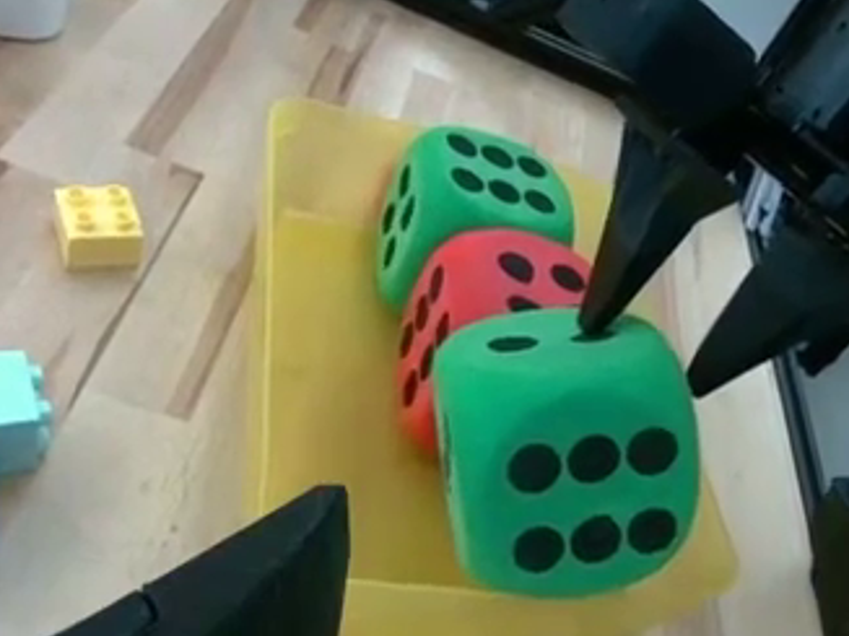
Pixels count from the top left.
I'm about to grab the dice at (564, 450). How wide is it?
About 8.4 centimetres, judging by the image.
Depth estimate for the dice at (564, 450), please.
I'd estimate 26.8 centimetres.
